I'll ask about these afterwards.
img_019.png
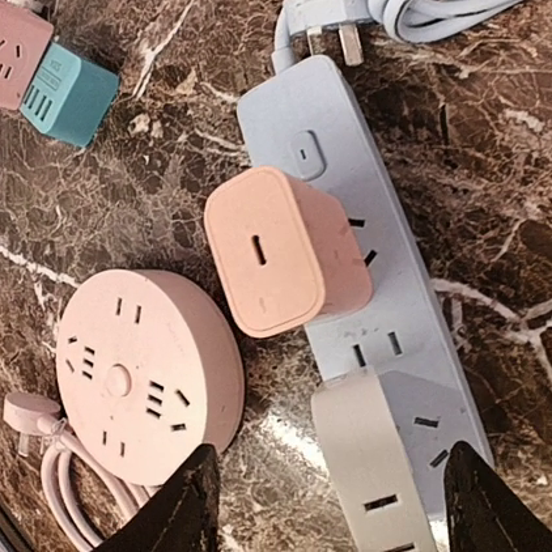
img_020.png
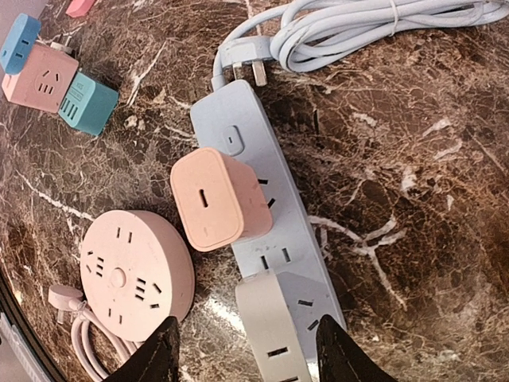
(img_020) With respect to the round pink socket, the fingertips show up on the right side of the frame.
